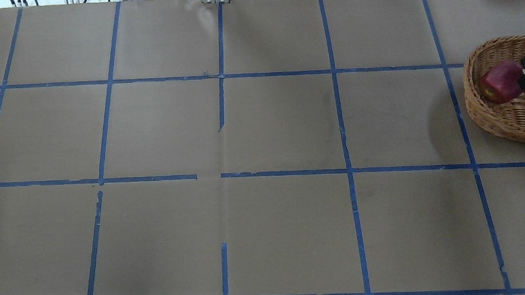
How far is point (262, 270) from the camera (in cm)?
80.0
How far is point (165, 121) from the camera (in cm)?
94.3
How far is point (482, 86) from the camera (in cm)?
88.1
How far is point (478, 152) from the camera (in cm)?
87.3
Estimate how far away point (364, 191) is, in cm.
85.8
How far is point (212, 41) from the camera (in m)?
1.029
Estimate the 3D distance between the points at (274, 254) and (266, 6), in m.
0.592
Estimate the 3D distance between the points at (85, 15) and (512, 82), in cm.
92.4
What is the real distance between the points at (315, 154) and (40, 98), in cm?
60.5
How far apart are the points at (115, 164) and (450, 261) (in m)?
0.650
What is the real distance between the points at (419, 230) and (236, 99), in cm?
44.0
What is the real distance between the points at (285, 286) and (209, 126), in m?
0.359
